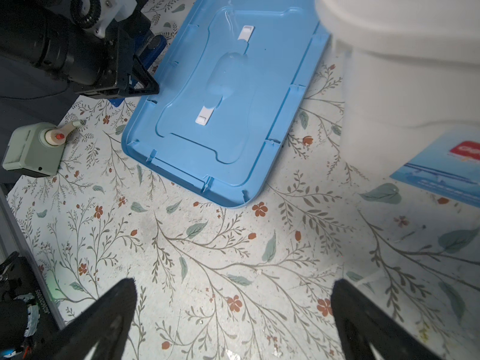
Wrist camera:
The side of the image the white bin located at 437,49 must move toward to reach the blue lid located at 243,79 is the left.
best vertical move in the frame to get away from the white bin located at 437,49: down
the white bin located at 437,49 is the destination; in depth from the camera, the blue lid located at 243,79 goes closer
